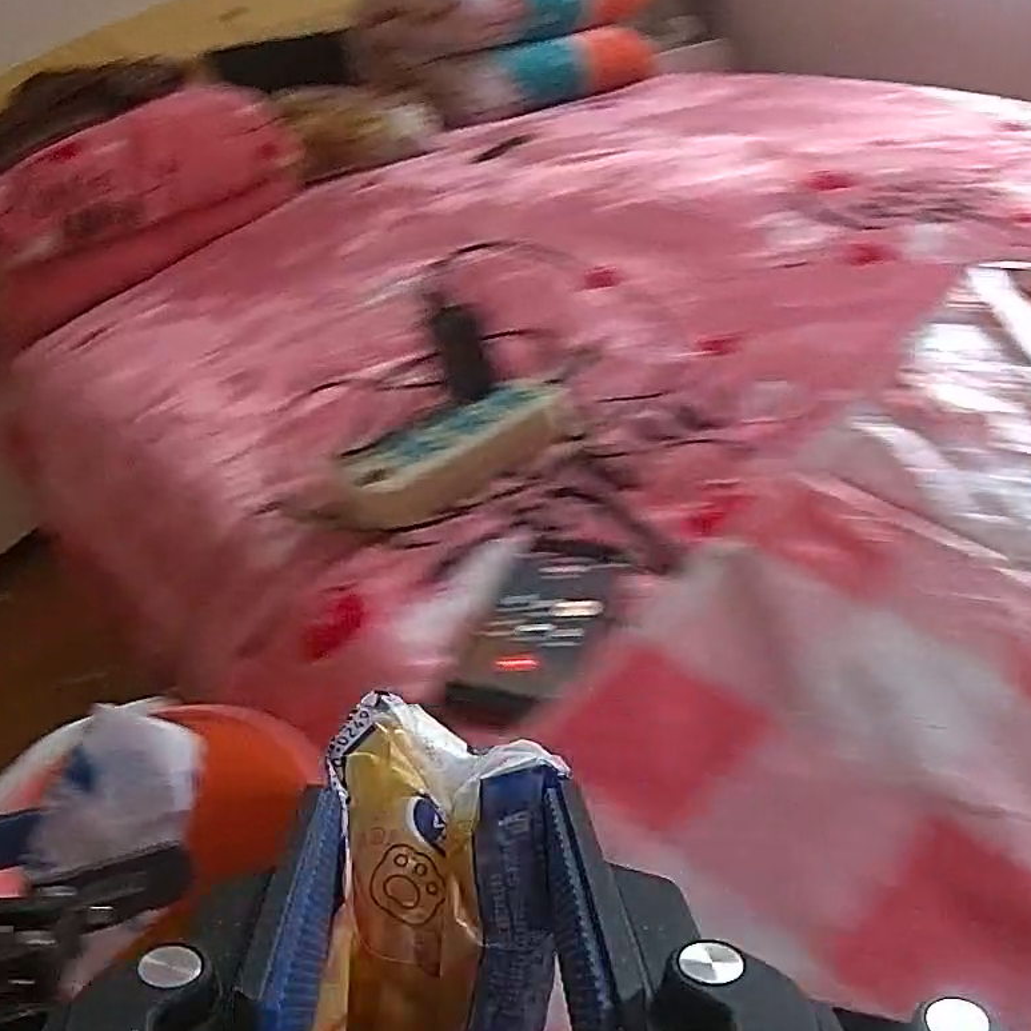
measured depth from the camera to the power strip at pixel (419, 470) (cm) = 53.6
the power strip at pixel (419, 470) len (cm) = 18.3
